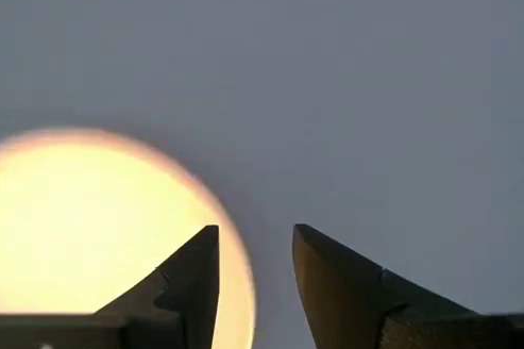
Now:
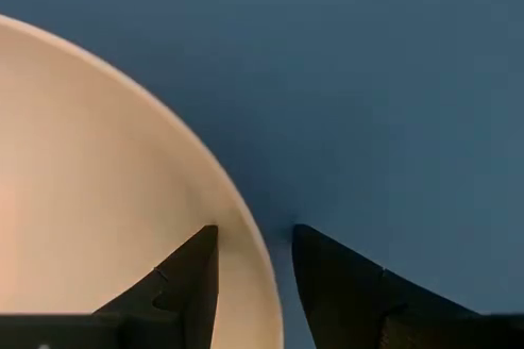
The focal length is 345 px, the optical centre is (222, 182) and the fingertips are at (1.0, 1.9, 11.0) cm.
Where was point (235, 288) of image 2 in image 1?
[234, 290]
